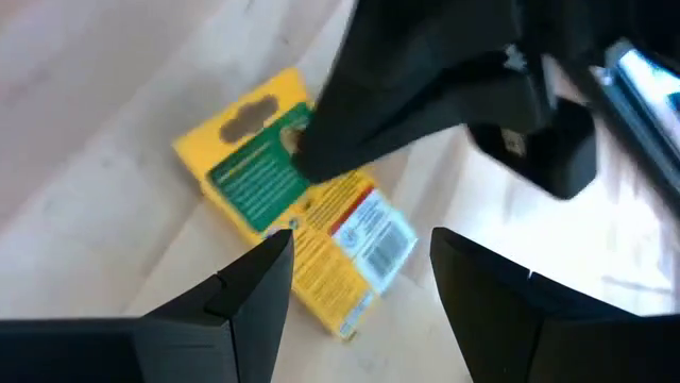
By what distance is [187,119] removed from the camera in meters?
0.151

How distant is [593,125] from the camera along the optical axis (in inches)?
5.15

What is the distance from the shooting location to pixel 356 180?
0.572 feet

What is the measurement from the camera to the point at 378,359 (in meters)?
0.178

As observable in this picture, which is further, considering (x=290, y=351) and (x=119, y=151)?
(x=290, y=351)

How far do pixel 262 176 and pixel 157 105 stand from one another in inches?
2.08

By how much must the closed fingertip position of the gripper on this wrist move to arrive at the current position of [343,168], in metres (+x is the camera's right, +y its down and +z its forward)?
(-0.009, -0.026, 0.007)

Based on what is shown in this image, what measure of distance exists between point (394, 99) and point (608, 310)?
7.2 cm

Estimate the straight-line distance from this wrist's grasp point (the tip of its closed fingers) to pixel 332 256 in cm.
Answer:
5.4

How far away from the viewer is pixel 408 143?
116 mm

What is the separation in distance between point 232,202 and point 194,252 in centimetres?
2.6

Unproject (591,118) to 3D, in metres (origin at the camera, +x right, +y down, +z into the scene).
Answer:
(0.097, -0.028, 0.132)

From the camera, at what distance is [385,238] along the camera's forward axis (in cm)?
17.6

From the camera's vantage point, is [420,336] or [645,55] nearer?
[645,55]

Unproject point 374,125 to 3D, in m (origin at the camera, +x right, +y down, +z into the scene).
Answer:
(0.011, -0.021, 0.109)

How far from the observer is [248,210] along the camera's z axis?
14.5cm

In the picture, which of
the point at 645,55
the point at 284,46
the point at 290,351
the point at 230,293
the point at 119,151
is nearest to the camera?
the point at 230,293

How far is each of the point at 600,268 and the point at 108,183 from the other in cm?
38.5

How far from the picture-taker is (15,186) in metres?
0.117

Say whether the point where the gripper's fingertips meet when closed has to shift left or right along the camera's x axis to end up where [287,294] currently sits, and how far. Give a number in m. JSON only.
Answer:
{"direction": "left", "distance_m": 0.025}

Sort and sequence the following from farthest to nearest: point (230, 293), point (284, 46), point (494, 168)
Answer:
point (494, 168)
point (284, 46)
point (230, 293)

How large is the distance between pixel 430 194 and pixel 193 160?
143mm

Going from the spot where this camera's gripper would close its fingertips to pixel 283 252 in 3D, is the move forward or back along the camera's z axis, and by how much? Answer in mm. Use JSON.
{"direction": "back", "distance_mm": 21}

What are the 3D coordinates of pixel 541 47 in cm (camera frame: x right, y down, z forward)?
(6.4, -4.6, 10.9)

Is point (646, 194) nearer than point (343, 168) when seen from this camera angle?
No

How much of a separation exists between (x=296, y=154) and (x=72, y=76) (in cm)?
9.5

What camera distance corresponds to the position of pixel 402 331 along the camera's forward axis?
18.9cm
